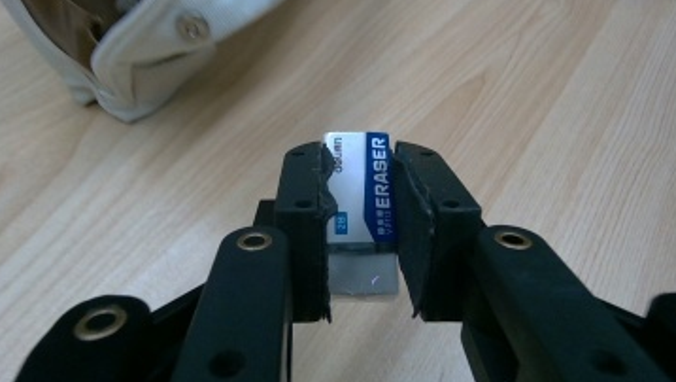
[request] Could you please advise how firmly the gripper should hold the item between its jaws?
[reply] Gently, without squashing it.
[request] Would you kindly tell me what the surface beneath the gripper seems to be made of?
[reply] It seems to be made of light-coloured wood or a wood-effect laminate.
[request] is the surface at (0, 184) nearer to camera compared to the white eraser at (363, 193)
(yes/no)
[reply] No
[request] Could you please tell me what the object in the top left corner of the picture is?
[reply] It looks like a pale fabric pouch or bag with a metal snap button.
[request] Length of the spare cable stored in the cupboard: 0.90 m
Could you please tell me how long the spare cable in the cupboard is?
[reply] The spare cable is 0.90 m long.
